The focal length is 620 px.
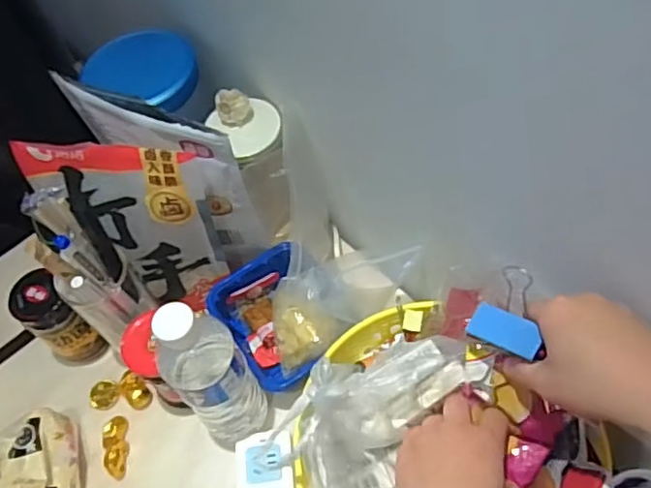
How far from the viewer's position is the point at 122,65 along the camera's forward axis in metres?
0.70

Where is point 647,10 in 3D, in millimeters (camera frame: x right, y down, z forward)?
(405, -294, 774)

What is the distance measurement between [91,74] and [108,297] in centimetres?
28.4

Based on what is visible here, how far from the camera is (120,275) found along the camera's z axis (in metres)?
0.59

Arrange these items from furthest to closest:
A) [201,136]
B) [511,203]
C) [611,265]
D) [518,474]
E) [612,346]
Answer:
[511,203] → [611,265] → [201,136] → [518,474] → [612,346]

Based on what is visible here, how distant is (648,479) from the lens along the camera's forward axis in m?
0.51

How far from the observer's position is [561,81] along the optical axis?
881mm

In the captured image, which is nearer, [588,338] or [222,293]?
[588,338]

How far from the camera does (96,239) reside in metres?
0.56

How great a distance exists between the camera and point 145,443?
664 mm

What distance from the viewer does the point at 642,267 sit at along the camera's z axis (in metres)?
0.81

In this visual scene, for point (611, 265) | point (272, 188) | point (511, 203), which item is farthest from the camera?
point (511, 203)

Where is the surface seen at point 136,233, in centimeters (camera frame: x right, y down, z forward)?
(-19.6, -1.1, 63.9)

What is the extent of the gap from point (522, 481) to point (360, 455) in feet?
0.42

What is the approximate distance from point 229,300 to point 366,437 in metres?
0.31

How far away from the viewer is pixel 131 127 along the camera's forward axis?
584 millimetres

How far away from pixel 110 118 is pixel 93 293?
16.7 centimetres

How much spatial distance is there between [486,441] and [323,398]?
0.392 ft

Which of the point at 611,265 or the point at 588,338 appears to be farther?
the point at 611,265

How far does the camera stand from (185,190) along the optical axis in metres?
0.58

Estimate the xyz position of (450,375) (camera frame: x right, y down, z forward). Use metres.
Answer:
(0.095, 0.099, 0.466)

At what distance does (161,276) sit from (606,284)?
23.74 inches
